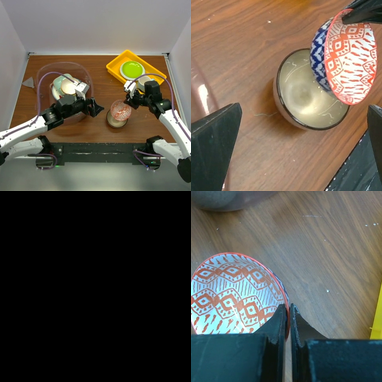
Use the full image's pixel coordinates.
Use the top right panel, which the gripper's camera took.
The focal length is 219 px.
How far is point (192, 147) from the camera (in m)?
0.089
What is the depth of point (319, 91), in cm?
40.3
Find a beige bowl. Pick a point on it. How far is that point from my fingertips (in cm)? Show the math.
Where the fingertips would meet: pixel (303, 110), depth ≈ 14.8 cm
Beige bowl: pixel (300, 92), depth ≈ 39.0 cm
Forward = object depth - fingertip depth = 39.0 - 14.8 = 24.2 cm
Right of the fingertips ≈ -1.8 cm
Down from the fingertips ≈ 0.8 cm
Total distance = sqrt(forward^2 + right^2 + down^2) = sqrt(24.2^2 + (-1.8)^2 + 0.8^2) = 24.3 cm
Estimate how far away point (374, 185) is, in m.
0.395
